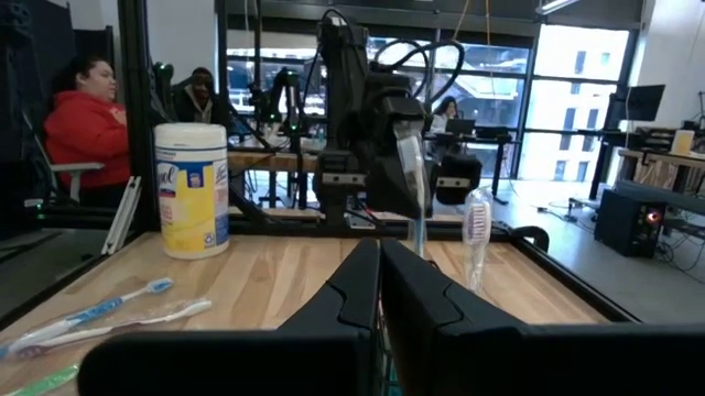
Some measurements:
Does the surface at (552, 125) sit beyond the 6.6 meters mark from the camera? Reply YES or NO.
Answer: NO
